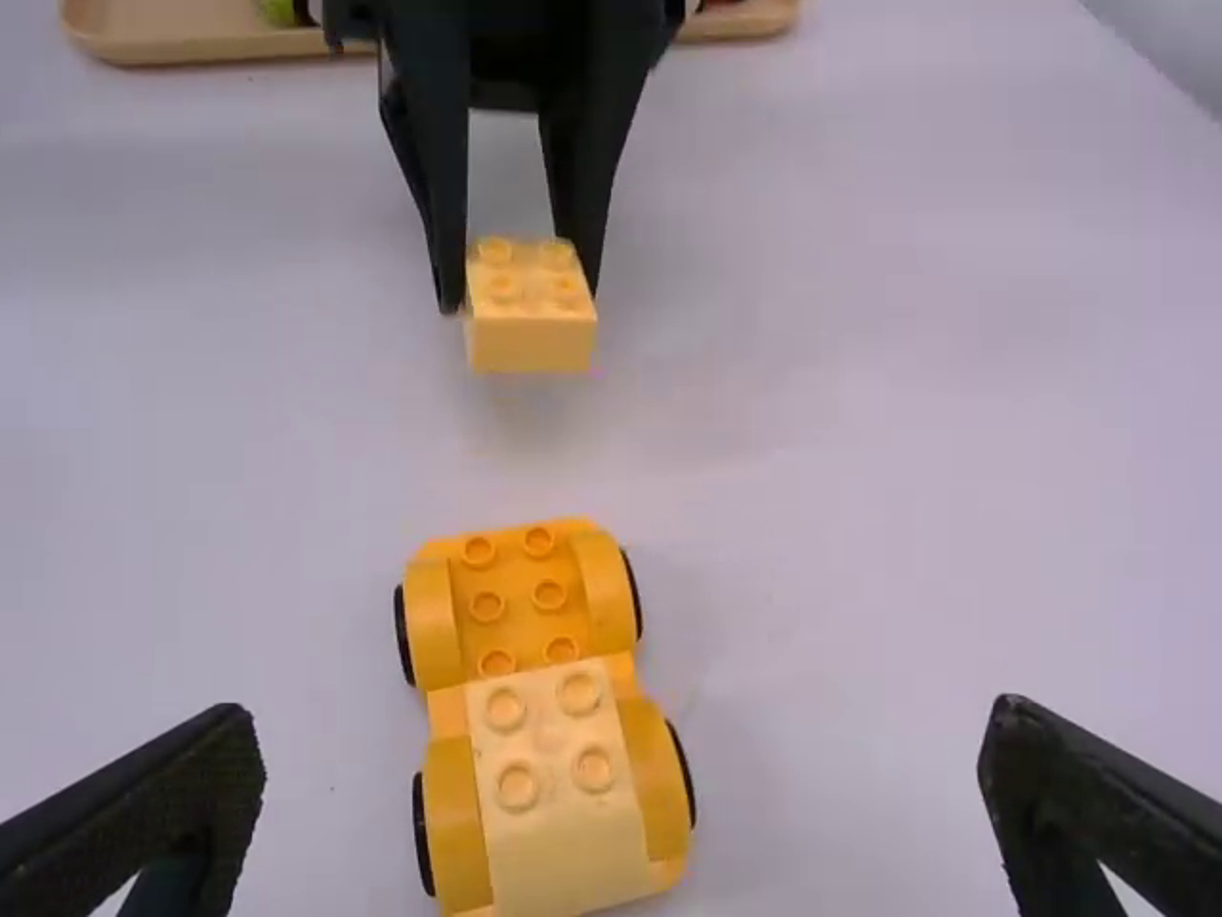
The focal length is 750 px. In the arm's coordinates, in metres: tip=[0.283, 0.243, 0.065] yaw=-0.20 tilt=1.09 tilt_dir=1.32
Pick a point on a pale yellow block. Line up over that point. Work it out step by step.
Pale yellow block: pixel (533, 348)
Spot straight below the gripper: (591, 838)
Error right in the picture ≈ -0.018 m
Error up in the picture ≈ 0.109 m
Picture right, in the arm's axes = (cos(yaw), sin(yaw)) = (cos(-0.20), sin(-0.20)) = (0.980, -0.199)
Picture up, in the arm's axes = (-sin(yaw), cos(yaw)) = (0.199, 0.980)
Move = error right × picture right + error up × picture up = -0.018 × (0.980, -0.199) + 0.109 × (0.199, 0.980) = (0.004, 0.110) m
New position = tip + move = (0.283, 0.243) + (0.004, 0.110) = (0.287, 0.353) m
Distance to move = √(0.004² + 0.110²) = 0.110 m
Lined up before the move (within 0.02 m)? 0.110 ≥ 0.02, so no
